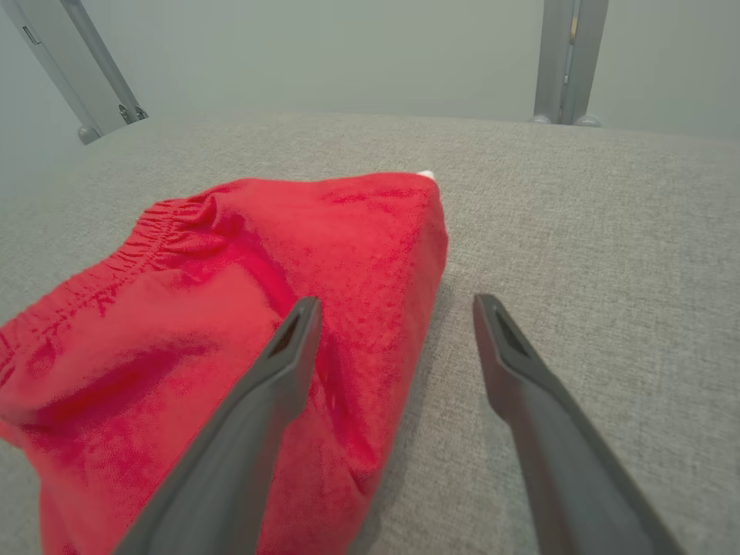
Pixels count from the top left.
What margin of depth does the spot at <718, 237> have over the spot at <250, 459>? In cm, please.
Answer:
10.1 centimetres
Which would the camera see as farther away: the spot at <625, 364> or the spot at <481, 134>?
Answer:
the spot at <481, 134>
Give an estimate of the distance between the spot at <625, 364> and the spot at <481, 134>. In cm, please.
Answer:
20.9 centimetres
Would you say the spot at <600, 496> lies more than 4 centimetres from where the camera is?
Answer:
yes
